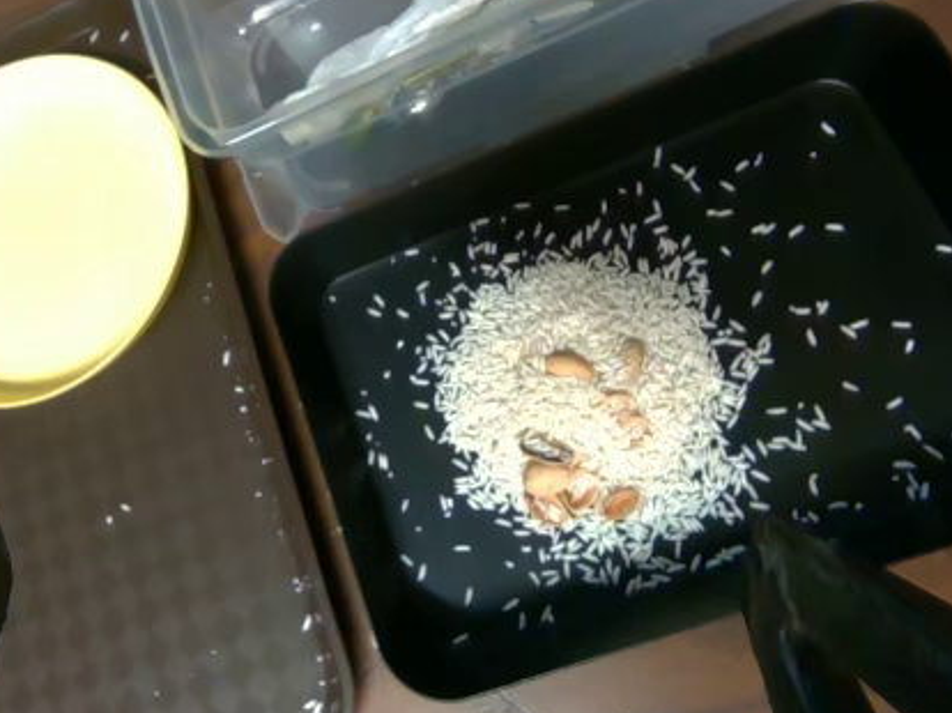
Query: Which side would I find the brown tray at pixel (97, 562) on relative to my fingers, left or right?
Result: Left
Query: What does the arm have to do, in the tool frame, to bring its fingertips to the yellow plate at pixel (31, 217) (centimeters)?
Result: 17.7 centimeters left, 4.9 centimeters down, 30.0 centimeters forward
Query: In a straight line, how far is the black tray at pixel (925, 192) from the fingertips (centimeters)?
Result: 30.6 centimeters
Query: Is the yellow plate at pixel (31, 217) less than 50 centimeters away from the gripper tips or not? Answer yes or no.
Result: Yes
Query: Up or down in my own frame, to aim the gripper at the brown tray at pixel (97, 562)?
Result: Down
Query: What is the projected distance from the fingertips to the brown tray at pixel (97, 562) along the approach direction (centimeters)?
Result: 18.9 centimeters
